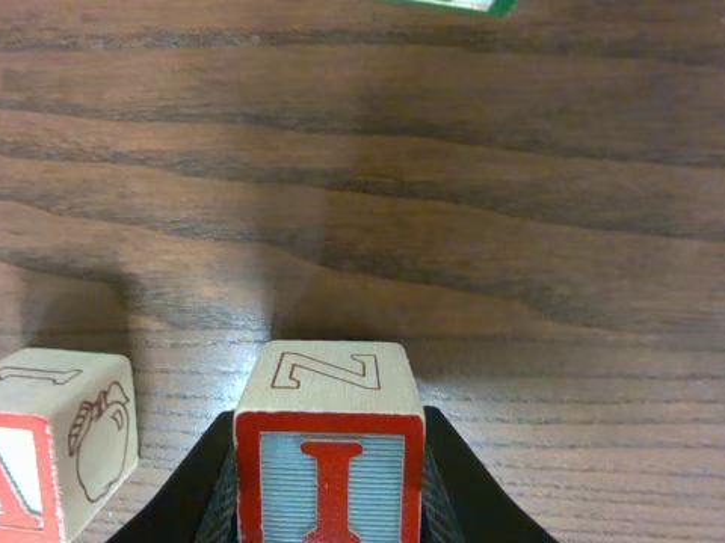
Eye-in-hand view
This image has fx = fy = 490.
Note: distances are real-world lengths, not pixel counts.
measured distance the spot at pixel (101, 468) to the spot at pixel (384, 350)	67 millimeters.
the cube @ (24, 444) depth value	86 millimeters.
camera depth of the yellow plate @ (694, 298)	No yellow plate visible.
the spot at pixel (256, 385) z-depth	84 millimeters.
